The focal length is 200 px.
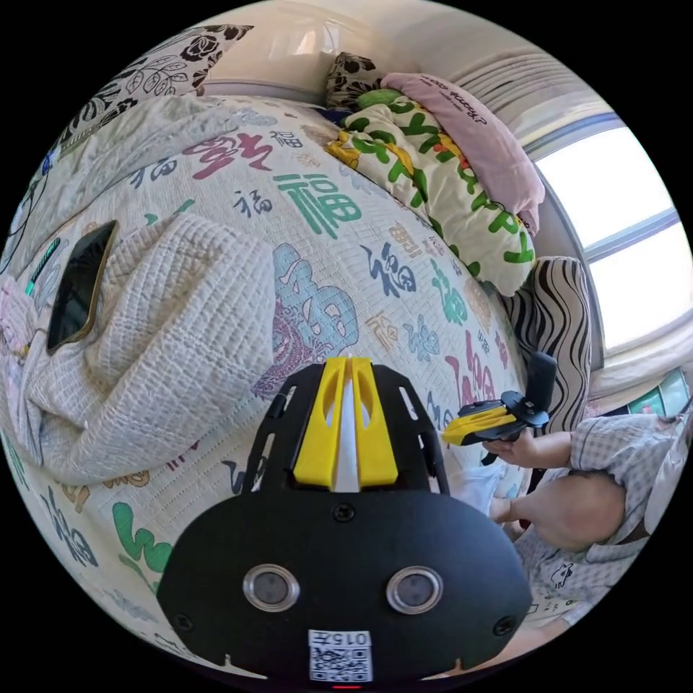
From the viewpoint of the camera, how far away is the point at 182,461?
0.484 feet

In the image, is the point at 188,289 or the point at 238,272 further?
the point at 238,272

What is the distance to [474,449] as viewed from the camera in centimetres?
39.3

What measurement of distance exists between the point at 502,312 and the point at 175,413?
120.8cm

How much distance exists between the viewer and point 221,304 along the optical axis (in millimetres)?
147

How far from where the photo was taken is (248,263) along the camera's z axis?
0.175 meters

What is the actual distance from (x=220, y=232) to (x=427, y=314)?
15.51 inches

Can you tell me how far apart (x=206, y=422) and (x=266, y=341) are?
0.094 meters

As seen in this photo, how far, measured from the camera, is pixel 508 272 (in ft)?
2.100

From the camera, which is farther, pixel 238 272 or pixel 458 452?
pixel 458 452

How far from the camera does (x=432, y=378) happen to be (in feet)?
1.201

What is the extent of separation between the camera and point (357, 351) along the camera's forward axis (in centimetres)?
29.4

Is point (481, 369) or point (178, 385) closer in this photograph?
point (178, 385)

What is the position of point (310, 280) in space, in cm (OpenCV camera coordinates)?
(-5.8, -10.6, 28.2)

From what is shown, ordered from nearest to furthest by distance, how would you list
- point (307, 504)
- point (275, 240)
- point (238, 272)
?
point (307, 504)
point (238, 272)
point (275, 240)

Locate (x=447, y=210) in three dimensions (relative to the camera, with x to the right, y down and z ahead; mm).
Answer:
(359, -521, 582)

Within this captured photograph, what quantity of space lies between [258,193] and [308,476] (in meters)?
0.409

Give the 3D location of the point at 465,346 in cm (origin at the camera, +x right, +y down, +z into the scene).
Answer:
(30.0, -1.7, 47.5)

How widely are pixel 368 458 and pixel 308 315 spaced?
0.229 metres

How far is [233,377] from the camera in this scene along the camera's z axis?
0.161 m

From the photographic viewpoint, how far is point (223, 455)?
0.569 ft

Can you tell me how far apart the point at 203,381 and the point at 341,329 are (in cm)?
19.3

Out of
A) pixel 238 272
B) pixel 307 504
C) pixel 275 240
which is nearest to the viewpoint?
pixel 307 504
